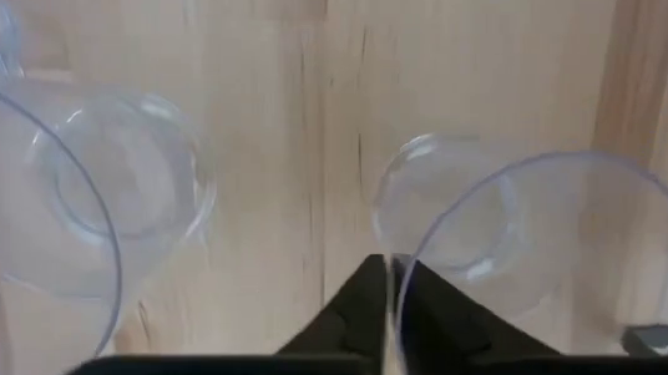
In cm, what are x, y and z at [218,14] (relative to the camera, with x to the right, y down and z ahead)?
(-4.1, -6.1, 14.8)

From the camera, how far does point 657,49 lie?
0.501 ft

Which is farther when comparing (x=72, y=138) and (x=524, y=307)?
(x=524, y=307)

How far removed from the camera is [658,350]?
0.603 ft

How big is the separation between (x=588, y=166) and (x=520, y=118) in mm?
38

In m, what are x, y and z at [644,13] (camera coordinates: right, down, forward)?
(0.120, -0.067, 0.149)

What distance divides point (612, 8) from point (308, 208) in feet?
0.462

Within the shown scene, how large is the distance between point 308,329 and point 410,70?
116mm

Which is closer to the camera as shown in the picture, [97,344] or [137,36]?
[137,36]

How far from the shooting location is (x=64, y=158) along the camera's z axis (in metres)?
0.159

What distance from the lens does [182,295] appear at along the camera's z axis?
173 millimetres

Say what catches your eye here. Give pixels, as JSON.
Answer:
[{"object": "clear glass", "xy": [547, 241]}]

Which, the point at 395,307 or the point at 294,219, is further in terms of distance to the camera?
the point at 294,219

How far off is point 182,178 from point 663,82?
0.196 metres

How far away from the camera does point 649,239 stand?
172 mm

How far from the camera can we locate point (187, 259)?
169 mm

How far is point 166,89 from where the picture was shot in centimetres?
15.3

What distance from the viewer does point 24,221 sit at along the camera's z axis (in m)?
0.164
